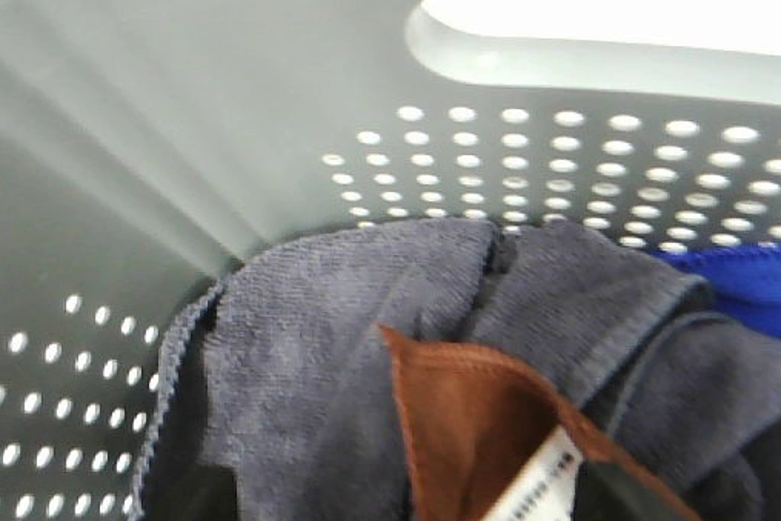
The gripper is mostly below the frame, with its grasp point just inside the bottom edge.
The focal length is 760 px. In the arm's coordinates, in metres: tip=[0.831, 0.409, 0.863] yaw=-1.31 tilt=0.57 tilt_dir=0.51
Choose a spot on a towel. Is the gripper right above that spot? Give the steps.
Towel: pixel (451, 447)
Where the gripper would land: (417, 510)
Error right in the picture: about 0.006 m
Error up in the picture: about 0.012 m
Picture right, in the arm's axes = (cos(yaw), sin(yaw)) = (cos(-1.31), sin(-1.31)) = (0.258, -0.966)
Picture up, in the arm's axes = (-sin(yaw), cos(yaw)) = (0.966, 0.258)
Move = error right * picture right + error up * picture up = 0.006 * (0.258, -0.966) + 0.012 * (0.966, 0.258) = (0.013, -0.003) m
New position = tip + move = (0.831, 0.409) + (0.013, -0.003) = (0.844, 0.406) m
Length of the move = sqrt(0.013^2 + (-0.003)^2) = 0.013 m
Lined up (within 0.02 m)? 0.013 < 0.02, so yes
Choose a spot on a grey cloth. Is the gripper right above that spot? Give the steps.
Grey cloth: pixel (314, 371)
Where the gripper would land: (417, 510)
Error right in the picture: about -0.029 m
Error up in the picture: about 0.031 m
Picture right, in the arm's axes = (cos(yaw), sin(yaw)) = (cos(-1.31), sin(-1.31)) = (0.258, -0.966)
Picture up, in the arm's axes = (-sin(yaw), cos(yaw)) = (0.966, 0.258)
Move = error right * picture right + error up * picture up = -0.029 * (0.258, -0.966) + 0.031 * (0.966, 0.258) = (0.022, 0.036) m
New position = tip + move = (0.831, 0.409) + (0.022, 0.036) = (0.853, 0.445) m
Length of the move = sqrt(0.022^2 + 0.036^2) = 0.042 m
Lined up (within 0.02 m)? 0.042 >= 0.02, so no
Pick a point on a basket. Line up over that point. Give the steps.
Basket: pixel (145, 139)
Where the gripper would land: (417, 510)
Error right in the picture: about -0.051 m
Error up in the picture: about 0.069 m
Picture right, in the arm's axes = (cos(yaw), sin(yaw)) = (cos(-1.31), sin(-1.31)) = (0.258, -0.966)
Picture up, in the arm's axes = (-sin(yaw), cos(yaw)) = (0.966, 0.258)
Move = error right * picture right + error up * picture up = -0.051 * (0.258, -0.966) + 0.069 * (0.966, 0.258) = (0.053, 0.067) m
New position = tip + move = (0.831, 0.409) + (0.053, 0.067) = (0.884, 0.476) m
Length of the move = sqrt(0.053^2 + 0.067^2) = 0.085 m
Lined up before the move (within 0.02 m)? 0.085 >= 0.02, so no
